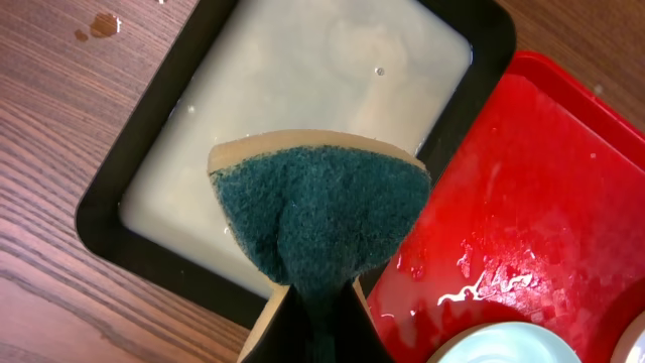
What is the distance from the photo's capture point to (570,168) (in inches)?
11.05

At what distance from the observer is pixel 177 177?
0.232 meters

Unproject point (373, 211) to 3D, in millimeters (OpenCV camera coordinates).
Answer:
(13, 7, 83)

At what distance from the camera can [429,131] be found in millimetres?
255

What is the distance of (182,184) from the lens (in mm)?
233

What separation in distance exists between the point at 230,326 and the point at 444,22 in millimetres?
285

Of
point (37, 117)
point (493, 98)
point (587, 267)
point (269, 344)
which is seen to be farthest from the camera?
point (587, 267)

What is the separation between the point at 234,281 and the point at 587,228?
12.13 inches

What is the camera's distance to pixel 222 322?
9.84 inches

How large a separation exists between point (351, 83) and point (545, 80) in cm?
15.9

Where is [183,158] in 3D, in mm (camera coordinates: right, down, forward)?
(-99, -17, 231)

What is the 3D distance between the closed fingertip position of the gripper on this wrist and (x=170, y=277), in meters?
0.153

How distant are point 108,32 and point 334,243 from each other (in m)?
0.232

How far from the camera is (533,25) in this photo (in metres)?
0.265

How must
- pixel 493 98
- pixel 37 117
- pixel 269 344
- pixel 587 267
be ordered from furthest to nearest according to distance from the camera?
1. pixel 587 267
2. pixel 493 98
3. pixel 37 117
4. pixel 269 344

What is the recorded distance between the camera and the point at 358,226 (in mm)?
82

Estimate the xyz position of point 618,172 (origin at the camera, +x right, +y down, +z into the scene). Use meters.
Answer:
(0.263, -0.009, 0.288)

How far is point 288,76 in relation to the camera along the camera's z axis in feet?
0.776

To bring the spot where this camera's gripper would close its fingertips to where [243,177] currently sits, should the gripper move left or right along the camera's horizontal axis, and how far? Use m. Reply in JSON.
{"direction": "left", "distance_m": 0.017}

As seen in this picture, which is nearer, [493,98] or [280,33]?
[280,33]

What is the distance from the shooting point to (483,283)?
0.280 metres

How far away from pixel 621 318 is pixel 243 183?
0.400 meters

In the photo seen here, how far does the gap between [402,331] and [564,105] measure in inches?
9.16

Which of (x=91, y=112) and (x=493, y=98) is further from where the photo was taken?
(x=493, y=98)

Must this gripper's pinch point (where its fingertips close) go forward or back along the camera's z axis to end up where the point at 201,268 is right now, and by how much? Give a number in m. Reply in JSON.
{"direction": "forward", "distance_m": 0.142}

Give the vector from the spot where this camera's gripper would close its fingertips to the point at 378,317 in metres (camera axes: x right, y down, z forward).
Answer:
(0.047, 0.077, 0.174)

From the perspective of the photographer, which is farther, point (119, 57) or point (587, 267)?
point (587, 267)
